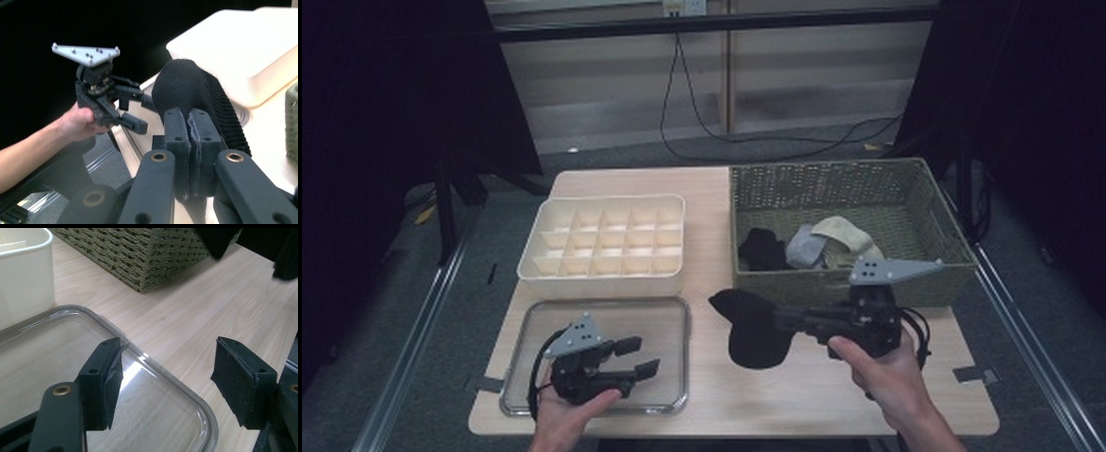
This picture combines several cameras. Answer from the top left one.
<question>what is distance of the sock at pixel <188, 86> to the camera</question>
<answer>Looks like 0.138 metres.</answer>
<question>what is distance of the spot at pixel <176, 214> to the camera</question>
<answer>Looks like 0.276 metres.</answer>
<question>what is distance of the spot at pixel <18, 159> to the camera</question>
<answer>Looks like 0.405 metres.</answer>
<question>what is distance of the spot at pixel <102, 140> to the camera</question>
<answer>Looks like 1.677 metres.</answer>
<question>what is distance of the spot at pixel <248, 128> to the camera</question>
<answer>Looks like 0.319 metres.</answer>
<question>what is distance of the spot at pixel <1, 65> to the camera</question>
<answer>Looks like 1.088 metres.</answer>
